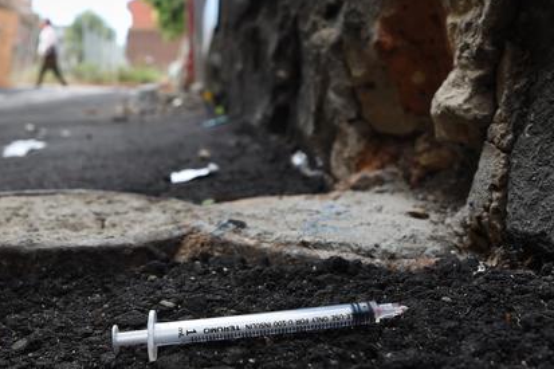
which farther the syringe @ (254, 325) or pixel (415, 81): Pixel (415, 81)
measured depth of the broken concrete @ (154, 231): 13 inches
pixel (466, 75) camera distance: 12 inches
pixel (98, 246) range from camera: 12 inches
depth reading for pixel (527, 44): 12 inches
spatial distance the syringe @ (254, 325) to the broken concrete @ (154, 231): 3 inches
